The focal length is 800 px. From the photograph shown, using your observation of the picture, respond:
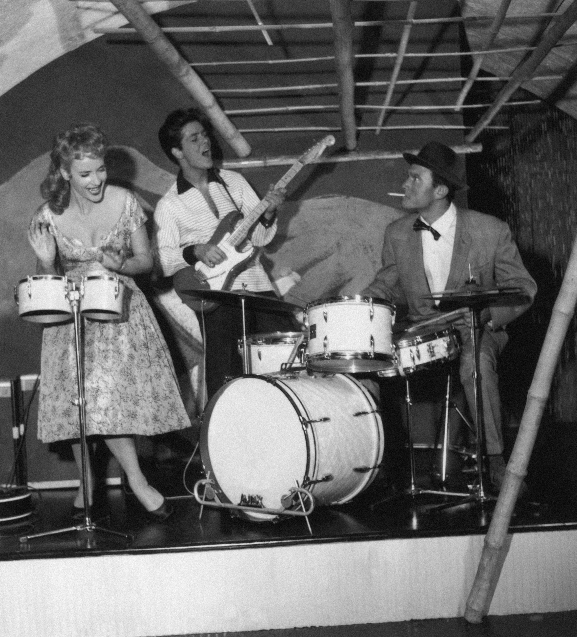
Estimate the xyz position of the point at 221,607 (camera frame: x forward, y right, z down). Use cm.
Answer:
(337, -28, 121)

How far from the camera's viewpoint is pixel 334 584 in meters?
3.40

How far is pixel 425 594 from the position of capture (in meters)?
3.41

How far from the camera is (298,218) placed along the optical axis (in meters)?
5.96

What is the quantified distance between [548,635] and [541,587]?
290mm

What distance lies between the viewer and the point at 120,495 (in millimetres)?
4867

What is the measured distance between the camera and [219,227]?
16.6 feet

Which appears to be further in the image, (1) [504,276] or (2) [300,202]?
(2) [300,202]

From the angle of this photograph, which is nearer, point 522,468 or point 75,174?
point 522,468

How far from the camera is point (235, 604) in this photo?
3.37 meters

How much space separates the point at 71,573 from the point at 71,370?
1027 mm

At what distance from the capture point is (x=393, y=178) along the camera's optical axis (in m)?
5.94

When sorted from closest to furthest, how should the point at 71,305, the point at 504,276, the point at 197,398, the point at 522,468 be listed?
the point at 522,468 → the point at 71,305 → the point at 504,276 → the point at 197,398

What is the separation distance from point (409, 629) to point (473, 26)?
423 cm

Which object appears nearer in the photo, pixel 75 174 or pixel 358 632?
pixel 358 632

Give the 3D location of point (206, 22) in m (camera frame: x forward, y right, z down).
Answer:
(5.89, -0.60, -2.17)

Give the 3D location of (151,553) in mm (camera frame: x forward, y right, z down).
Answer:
(3373, -575, 989)

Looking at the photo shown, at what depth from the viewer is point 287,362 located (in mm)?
4234

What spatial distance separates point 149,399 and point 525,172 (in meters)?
3.09

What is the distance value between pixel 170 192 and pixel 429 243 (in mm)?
1741

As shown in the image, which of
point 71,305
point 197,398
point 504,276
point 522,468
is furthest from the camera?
point 197,398

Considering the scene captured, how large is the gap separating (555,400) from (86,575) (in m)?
3.28

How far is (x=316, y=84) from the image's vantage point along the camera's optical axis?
594cm
